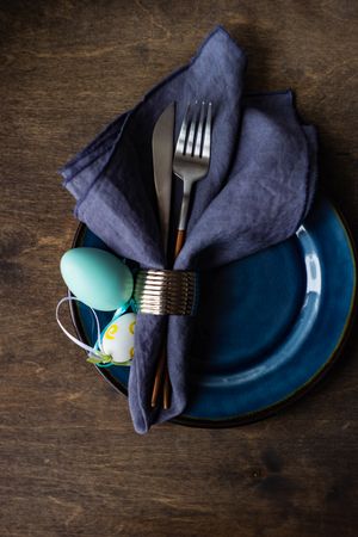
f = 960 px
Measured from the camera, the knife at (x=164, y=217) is 68 cm away.
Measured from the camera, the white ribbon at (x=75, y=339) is 68 cm away.
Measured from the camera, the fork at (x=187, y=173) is 68 cm away.
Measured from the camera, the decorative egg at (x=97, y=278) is 64 cm away.
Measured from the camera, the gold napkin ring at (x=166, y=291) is 65 cm away.
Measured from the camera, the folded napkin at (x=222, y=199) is 67 cm away.
